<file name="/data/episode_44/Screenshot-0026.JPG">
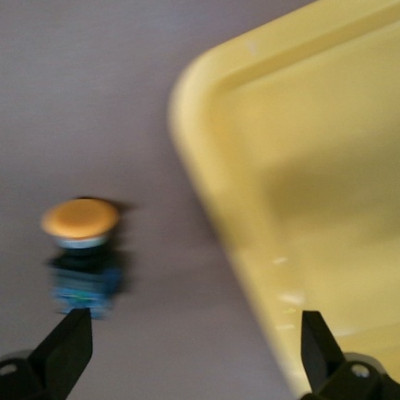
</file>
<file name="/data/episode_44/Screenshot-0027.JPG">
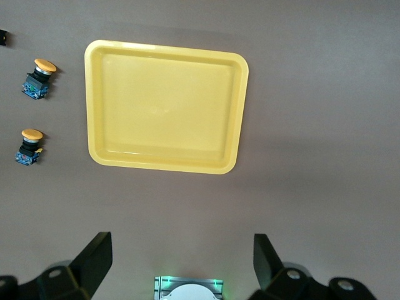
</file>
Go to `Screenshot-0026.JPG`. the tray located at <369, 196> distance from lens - 22 centimeters
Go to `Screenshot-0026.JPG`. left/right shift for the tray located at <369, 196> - 10 centimeters right
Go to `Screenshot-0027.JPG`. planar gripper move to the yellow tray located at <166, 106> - 6 centimeters left; 11 centimeters up
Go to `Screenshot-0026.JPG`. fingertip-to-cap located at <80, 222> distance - 10 centimeters
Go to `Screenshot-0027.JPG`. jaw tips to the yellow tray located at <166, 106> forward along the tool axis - 39 centimeters
